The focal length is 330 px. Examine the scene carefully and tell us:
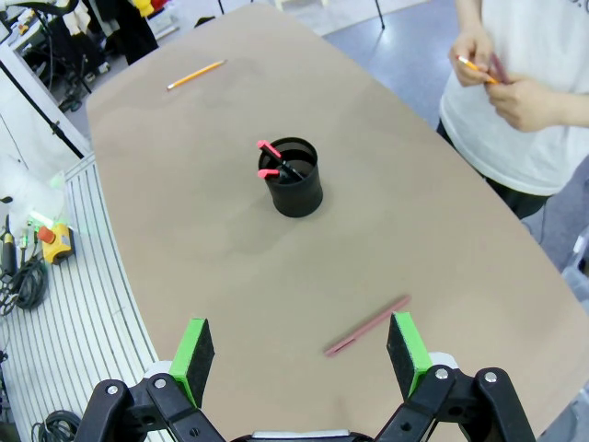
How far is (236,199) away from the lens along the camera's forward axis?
1.820 feet

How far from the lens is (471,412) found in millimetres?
82

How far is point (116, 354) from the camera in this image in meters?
0.609

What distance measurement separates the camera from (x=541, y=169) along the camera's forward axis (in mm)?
534

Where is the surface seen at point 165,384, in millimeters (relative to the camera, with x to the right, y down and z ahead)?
(-42, 51, 95)

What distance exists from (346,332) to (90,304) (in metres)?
0.592

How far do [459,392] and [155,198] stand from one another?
1.958 ft

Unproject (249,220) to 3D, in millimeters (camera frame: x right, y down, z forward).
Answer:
(-72, -14, 534)

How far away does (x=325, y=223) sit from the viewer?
51.3 centimetres

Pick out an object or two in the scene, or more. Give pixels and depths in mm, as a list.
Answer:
- pen holder [294, 182]: 480 mm
- yellow pencil [195, 75]: 714 mm
- reddish-brown pen [367, 326]: 433 mm

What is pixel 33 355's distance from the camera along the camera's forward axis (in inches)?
24.61

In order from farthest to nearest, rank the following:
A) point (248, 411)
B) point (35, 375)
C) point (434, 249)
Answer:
1. point (35, 375)
2. point (434, 249)
3. point (248, 411)

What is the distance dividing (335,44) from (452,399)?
247.7 cm

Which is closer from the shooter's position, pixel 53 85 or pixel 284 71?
pixel 284 71

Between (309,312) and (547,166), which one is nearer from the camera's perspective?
(309,312)

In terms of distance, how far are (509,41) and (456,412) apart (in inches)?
22.83

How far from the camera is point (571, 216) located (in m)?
1.306

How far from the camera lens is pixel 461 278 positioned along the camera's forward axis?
1.453ft
